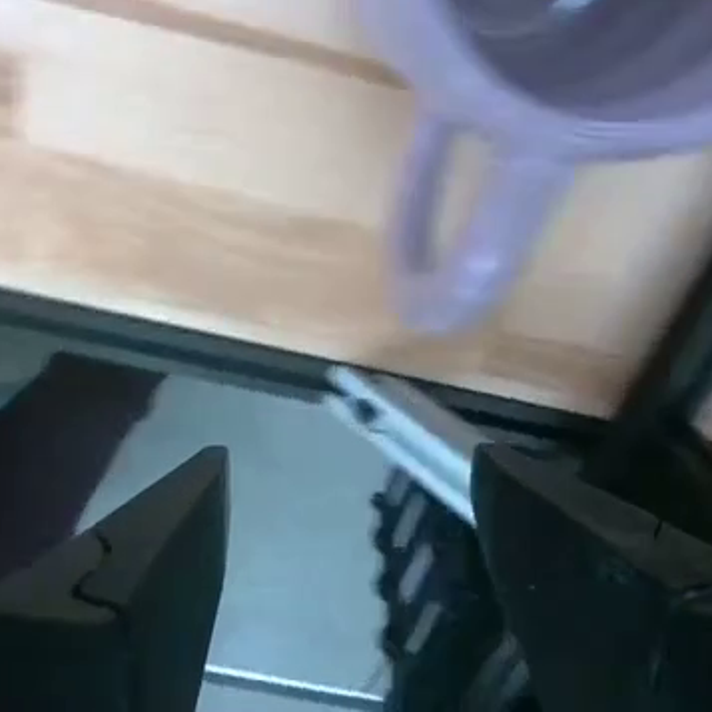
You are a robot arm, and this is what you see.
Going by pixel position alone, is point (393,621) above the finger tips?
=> no
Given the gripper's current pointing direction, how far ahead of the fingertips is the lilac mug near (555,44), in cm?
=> 10.3 cm
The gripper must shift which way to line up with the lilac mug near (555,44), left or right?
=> right
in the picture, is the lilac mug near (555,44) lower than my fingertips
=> no
